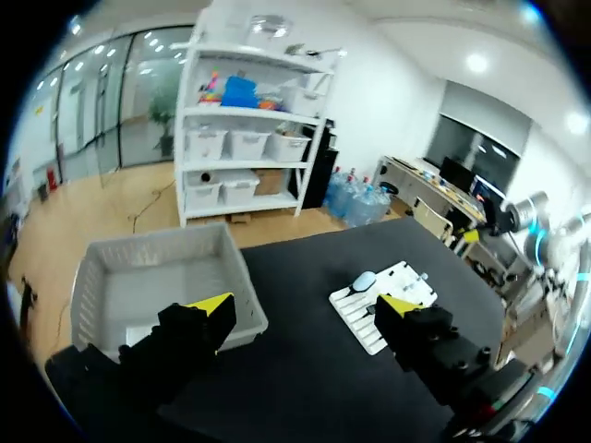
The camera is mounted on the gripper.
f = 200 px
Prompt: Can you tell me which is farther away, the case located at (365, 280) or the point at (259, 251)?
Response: The point at (259, 251), I'd say.

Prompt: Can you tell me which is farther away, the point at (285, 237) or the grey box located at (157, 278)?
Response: The point at (285, 237), I'd say.

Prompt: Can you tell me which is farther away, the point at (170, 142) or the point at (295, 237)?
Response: The point at (170, 142), I'd say.

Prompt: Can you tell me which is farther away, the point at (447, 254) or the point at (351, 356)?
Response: The point at (447, 254), I'd say.

